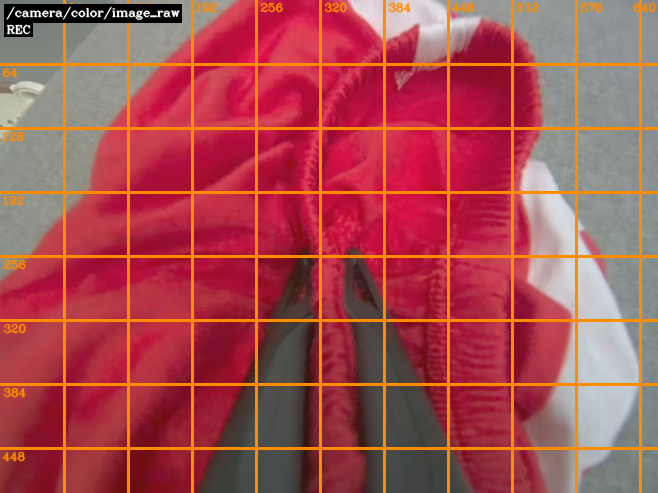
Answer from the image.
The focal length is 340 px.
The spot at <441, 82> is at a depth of 12.9 centimeters.
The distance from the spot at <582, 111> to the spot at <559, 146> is 2.3 centimeters.
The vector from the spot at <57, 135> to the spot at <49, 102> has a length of 2.4 centimeters.
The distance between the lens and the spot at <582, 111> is 12.8 centimeters.
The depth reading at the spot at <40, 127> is 14.1 centimeters.
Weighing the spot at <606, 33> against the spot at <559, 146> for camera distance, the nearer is the spot at <559, 146>.
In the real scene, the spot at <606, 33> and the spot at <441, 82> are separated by 9.5 centimeters, point to point.
